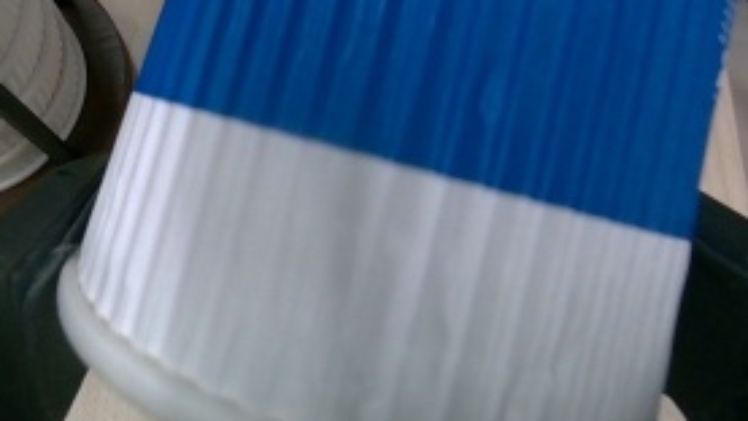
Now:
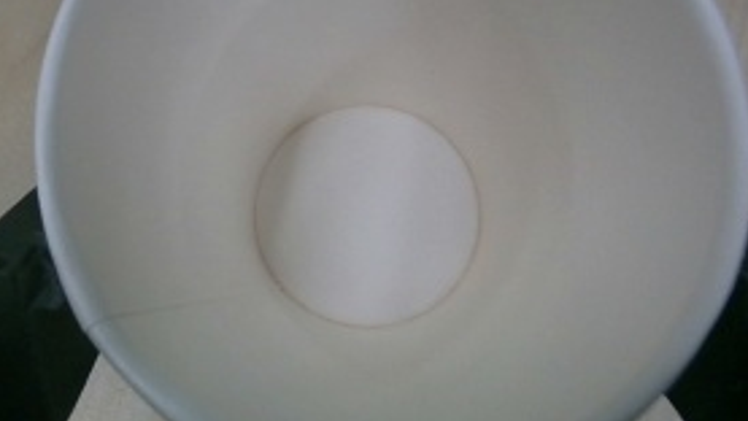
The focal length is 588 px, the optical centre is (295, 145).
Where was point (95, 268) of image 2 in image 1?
out of view
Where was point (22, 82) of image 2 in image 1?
out of view
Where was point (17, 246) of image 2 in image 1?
on the gripper
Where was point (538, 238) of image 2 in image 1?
out of view
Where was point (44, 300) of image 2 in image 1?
on the gripper
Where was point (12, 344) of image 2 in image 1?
on the gripper
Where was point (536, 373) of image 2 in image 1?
out of view
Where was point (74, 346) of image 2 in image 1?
on the gripper
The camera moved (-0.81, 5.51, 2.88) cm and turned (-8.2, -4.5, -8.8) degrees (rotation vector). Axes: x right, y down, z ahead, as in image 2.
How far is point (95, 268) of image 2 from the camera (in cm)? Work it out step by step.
In image 1: out of view, so can't triangulate
Depth by eye ≈ 6.6 cm
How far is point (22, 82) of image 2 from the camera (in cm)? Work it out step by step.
In image 1: out of view, so can't triangulate
Depth by eye ≈ 16.4 cm
